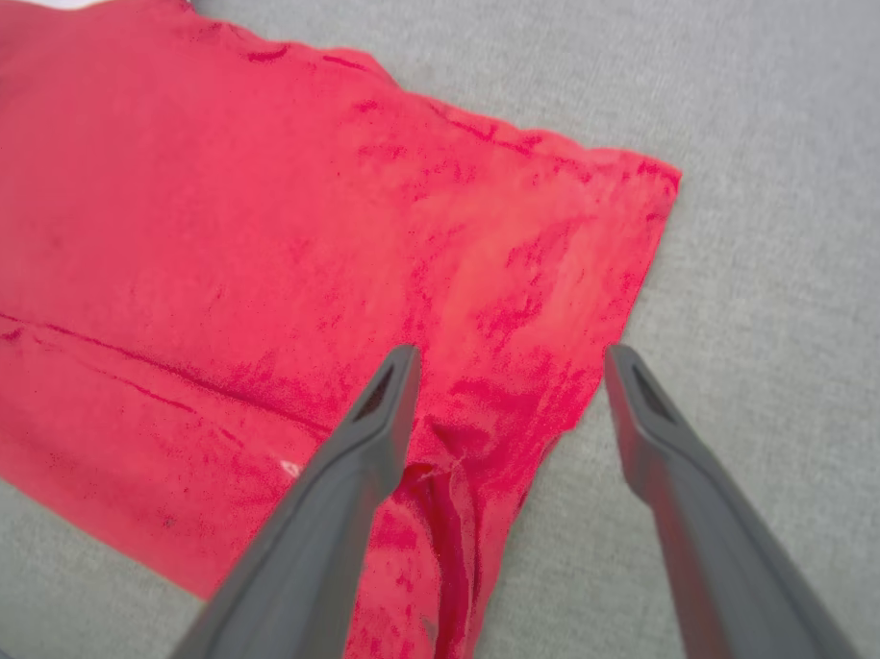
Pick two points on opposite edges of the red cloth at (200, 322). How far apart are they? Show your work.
Actual span ≈ 23.7 cm
Endpoints: (118, 548), (302, 45)
Apparent span = √((302 - 118)² + (548 - 45)²) = 536 px
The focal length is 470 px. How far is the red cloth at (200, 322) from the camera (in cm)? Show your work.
Distance = focal length · actual span / apparent span = 470 · 23.7 / 536 = 20.8 cm
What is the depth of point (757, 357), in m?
0.184
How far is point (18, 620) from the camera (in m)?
0.180
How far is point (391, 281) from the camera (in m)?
0.194
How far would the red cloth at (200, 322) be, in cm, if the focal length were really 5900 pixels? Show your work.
Distance = focal length · actual span / apparent span = 5900 · 23.7 / 536 = 260.9 cm
